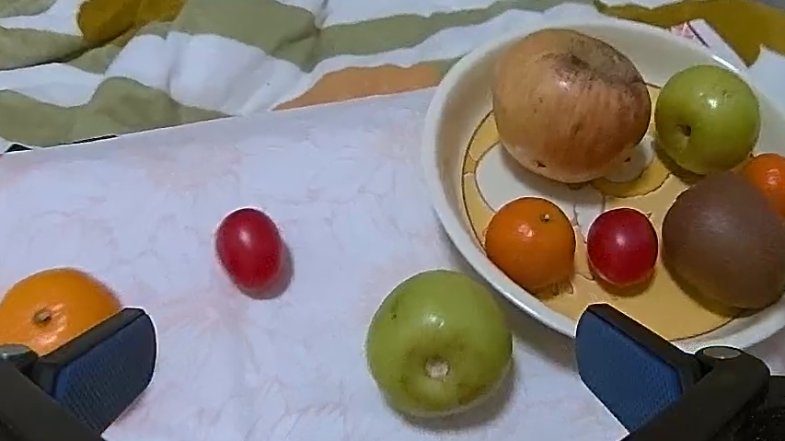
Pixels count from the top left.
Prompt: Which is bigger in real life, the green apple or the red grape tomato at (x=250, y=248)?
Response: The green apple

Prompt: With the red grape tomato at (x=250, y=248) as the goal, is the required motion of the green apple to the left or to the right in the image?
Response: Left

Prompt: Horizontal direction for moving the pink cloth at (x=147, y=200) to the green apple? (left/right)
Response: Right

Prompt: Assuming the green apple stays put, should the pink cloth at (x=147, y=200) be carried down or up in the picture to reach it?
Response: Down

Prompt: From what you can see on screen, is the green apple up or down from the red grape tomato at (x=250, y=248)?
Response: Down

